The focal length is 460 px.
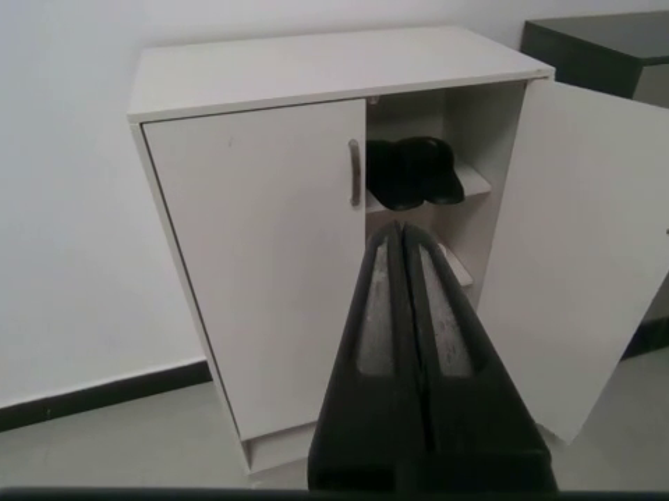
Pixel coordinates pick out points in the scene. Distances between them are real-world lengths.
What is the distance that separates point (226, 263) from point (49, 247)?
0.45 meters

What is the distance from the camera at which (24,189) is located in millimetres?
808

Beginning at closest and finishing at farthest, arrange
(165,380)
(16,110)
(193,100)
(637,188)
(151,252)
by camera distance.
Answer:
1. (193,100)
2. (637,188)
3. (16,110)
4. (151,252)
5. (165,380)

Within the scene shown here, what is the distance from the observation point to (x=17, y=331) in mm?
964

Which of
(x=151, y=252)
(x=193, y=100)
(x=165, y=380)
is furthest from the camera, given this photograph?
(x=165, y=380)

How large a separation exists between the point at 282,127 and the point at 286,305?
0.951ft

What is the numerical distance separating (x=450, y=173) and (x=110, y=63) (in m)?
0.58

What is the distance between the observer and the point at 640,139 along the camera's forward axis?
0.58 meters

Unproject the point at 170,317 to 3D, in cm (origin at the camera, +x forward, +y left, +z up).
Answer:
(104.7, 36.6, -15.2)

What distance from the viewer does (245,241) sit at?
626 millimetres

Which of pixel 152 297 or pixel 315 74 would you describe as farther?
pixel 152 297

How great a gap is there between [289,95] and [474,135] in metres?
0.42

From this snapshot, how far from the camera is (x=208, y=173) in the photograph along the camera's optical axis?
555 millimetres

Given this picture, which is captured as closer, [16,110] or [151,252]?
[16,110]

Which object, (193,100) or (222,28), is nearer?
(193,100)

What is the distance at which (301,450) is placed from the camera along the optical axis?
3.401 ft

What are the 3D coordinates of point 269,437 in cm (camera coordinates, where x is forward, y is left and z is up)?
(104.9, 14.7, -42.9)

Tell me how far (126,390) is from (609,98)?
115.2 cm

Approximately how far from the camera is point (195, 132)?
0.52 meters

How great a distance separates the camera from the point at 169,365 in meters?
1.13

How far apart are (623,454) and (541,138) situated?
84.1 cm

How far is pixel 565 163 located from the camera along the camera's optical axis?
660 mm

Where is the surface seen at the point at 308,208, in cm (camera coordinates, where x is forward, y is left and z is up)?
(62.6, 3.4, 5.7)
